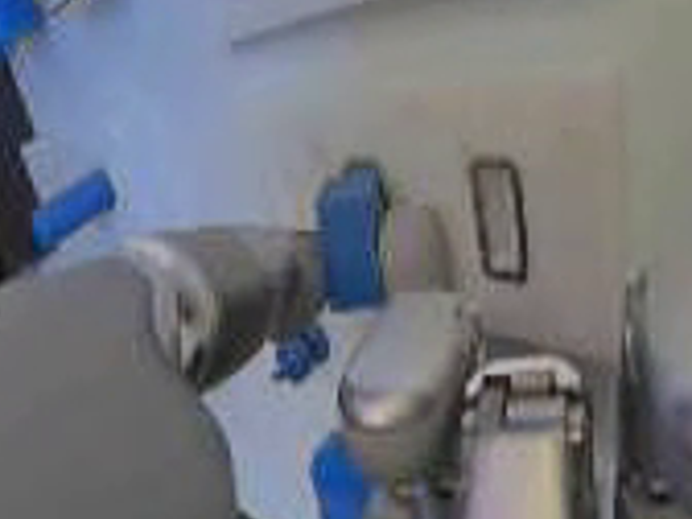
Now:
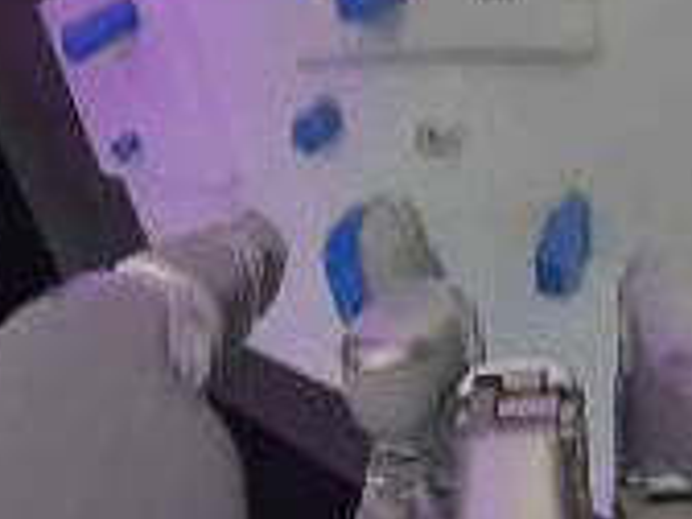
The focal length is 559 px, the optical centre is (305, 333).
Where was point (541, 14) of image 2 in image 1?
[556, 304]
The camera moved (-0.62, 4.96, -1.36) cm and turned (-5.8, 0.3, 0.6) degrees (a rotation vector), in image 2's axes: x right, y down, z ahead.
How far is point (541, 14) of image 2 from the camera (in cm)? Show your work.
In image 1: (556, 304)
Lens distortion: too large to triangulate
Estimated depth ≈ 12.9 cm
